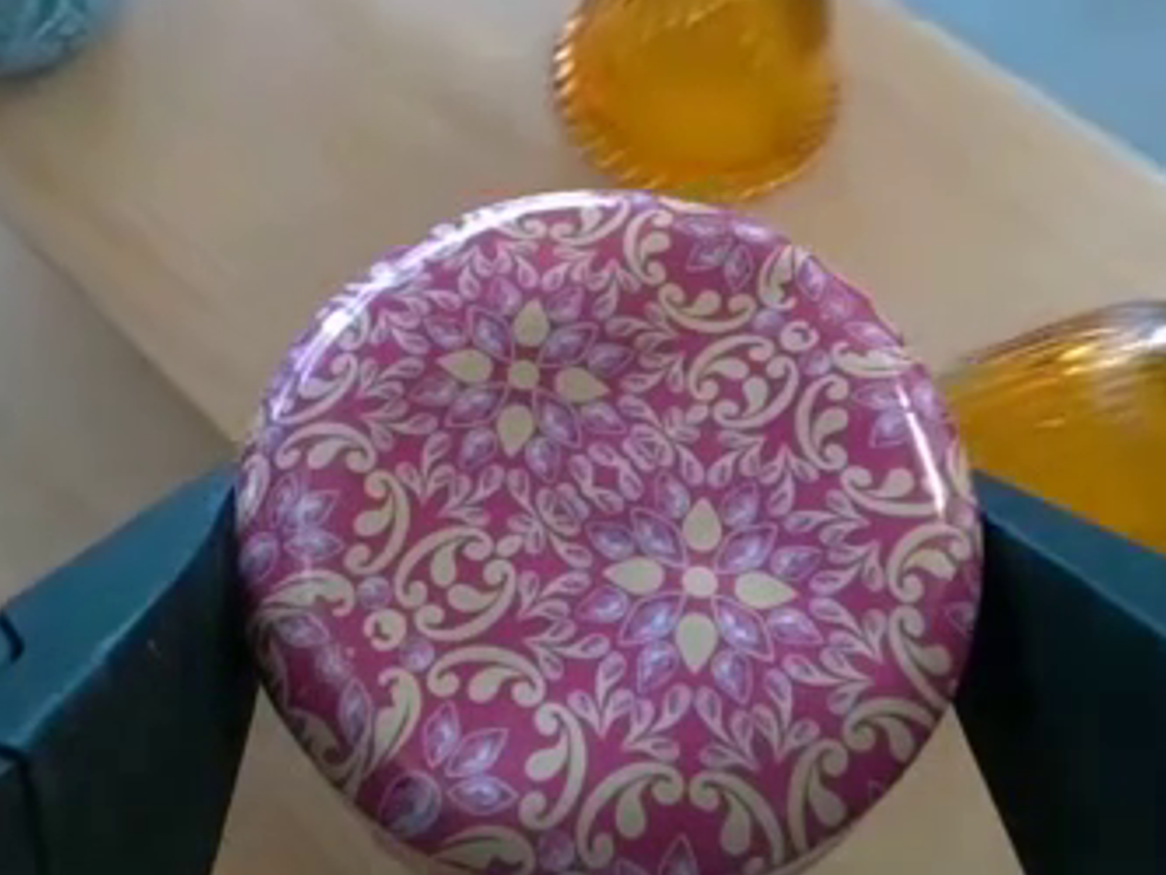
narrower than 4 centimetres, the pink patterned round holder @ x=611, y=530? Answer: no
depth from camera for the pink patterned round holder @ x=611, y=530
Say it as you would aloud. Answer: nine centimetres
